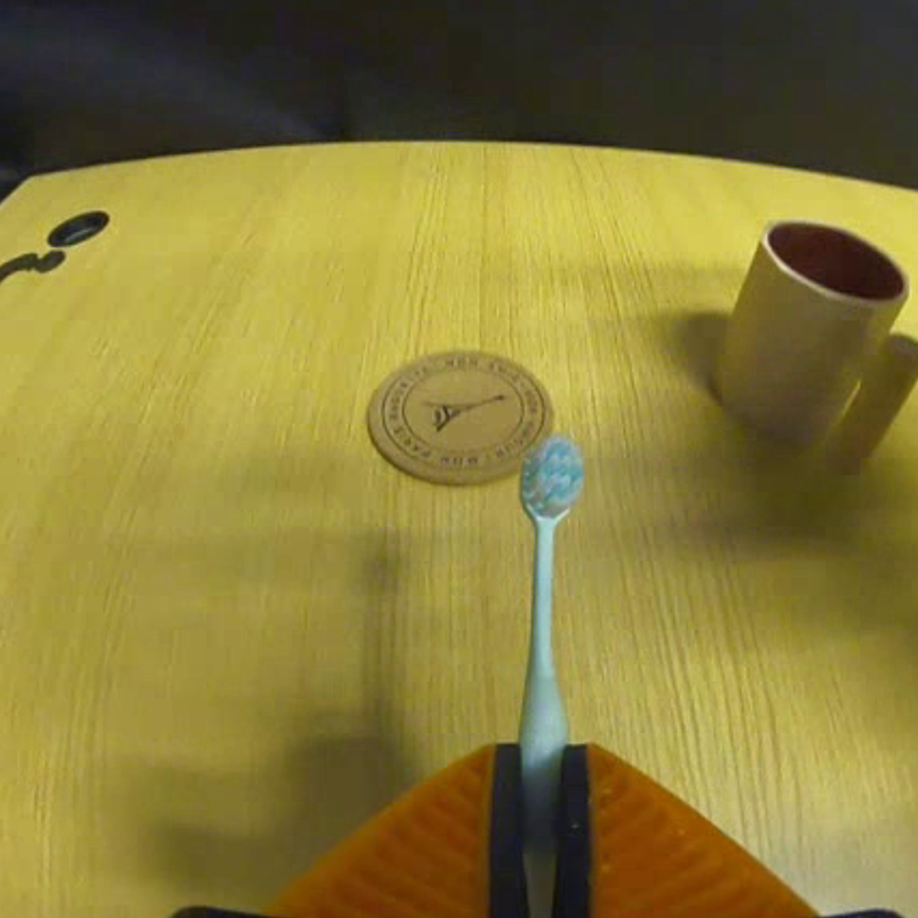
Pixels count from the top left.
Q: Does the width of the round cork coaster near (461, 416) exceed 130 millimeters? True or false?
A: False.
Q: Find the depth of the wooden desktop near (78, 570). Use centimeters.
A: Approximately 24.7 centimeters.
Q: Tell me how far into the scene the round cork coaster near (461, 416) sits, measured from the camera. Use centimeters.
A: Approximately 33.2 centimeters.
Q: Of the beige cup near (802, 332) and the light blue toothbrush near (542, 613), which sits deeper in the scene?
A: The beige cup.
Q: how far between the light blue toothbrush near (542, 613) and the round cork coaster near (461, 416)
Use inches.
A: Approximately 7.6 inches.
